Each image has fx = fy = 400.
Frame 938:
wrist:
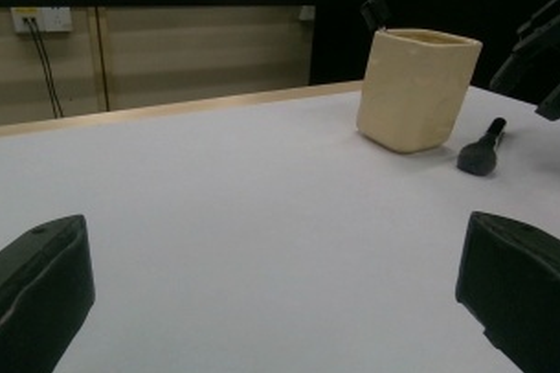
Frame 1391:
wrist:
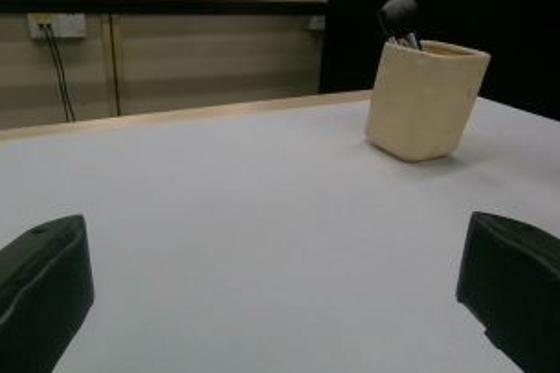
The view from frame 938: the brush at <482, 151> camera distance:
377 mm
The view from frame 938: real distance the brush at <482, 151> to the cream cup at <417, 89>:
86 mm
